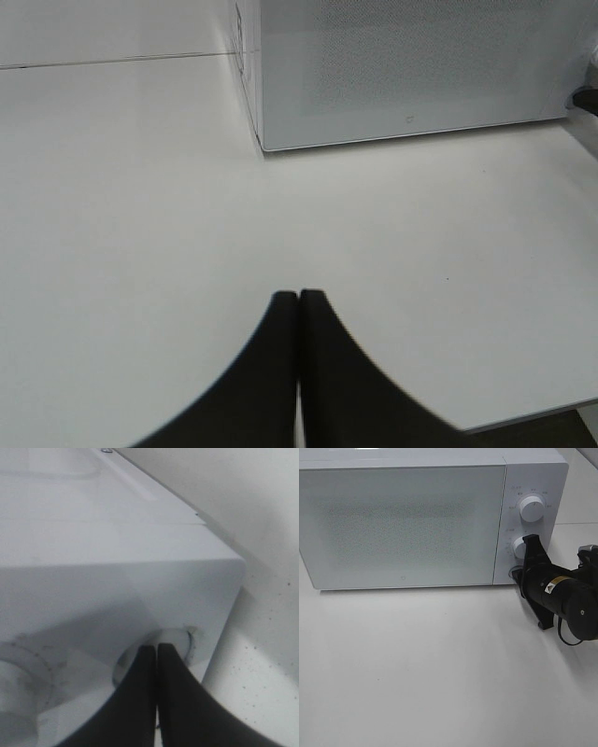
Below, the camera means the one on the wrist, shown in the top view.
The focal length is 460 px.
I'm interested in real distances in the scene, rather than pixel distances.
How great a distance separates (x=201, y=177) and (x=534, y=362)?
34.2 cm

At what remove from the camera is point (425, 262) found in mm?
421

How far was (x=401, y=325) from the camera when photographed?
1.246ft

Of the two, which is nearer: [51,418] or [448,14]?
[51,418]

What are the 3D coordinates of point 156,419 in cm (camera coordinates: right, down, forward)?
(-9.9, 15.2, 32.6)

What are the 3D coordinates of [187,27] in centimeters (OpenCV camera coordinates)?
(-15.5, -24.9, 65.6)

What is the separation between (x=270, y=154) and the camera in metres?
0.502

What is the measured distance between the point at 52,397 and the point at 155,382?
0.233 ft

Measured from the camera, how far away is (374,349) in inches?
14.41

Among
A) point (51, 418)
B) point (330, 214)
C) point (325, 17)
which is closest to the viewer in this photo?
point (51, 418)

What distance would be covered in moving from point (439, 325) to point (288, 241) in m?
0.149

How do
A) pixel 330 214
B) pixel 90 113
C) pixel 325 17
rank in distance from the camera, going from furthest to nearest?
pixel 90 113 > pixel 330 214 > pixel 325 17

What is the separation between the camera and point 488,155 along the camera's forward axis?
518 millimetres

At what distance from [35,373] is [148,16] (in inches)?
20.29

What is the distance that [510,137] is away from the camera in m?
0.540

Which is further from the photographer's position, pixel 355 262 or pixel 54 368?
pixel 355 262

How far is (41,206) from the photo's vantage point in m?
0.444

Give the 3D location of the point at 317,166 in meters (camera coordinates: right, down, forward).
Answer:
(0.021, -0.041, 0.495)

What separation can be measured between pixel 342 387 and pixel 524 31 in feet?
1.520

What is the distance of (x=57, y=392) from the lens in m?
0.335

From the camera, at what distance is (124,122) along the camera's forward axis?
526 millimetres

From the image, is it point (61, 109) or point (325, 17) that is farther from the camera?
point (61, 109)

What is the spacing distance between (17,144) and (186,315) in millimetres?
285
